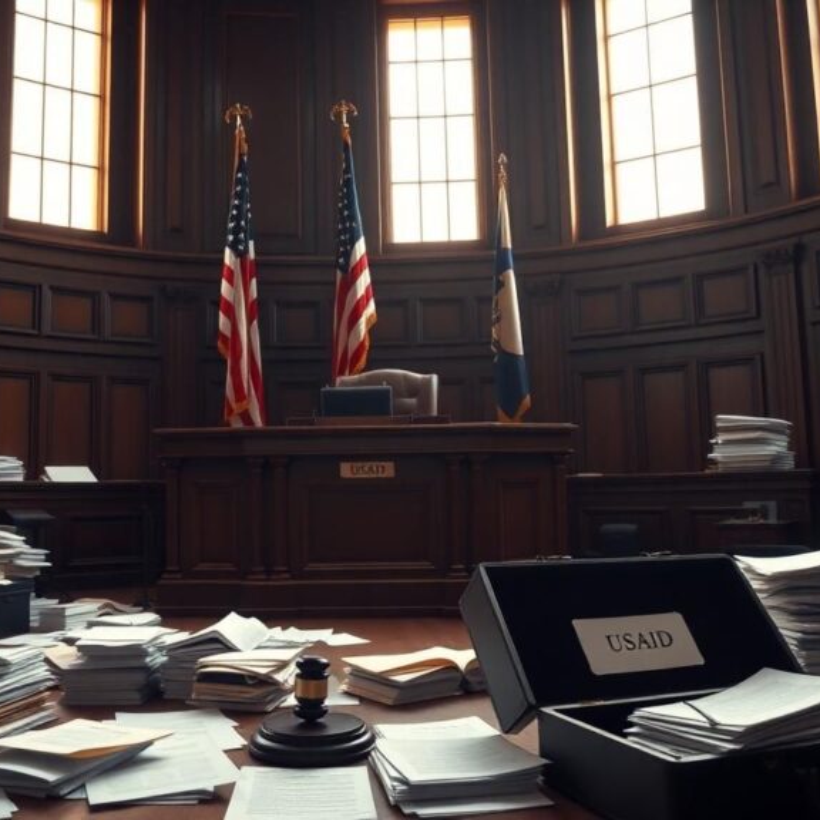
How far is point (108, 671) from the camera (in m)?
2.449
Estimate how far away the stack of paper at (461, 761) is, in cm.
160.1
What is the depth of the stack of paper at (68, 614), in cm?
409.8
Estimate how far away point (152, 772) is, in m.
1.748
